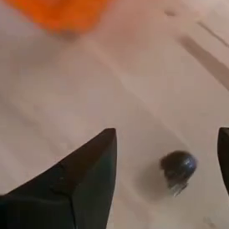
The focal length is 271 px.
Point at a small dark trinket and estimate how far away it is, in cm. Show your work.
Position in the image: (178, 167)
Endpoints: (173, 151), (187, 186)
Apparent span = √((187 − 173)² + (186 − 151)²) = 38 px
True span ≈ 2.2 cm
Distance = focal length × true span / apparent span = 271 × 2.2 / 38 = 15.7 cm
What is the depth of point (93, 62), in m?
0.17
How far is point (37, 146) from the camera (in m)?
0.17
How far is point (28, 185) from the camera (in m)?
0.06
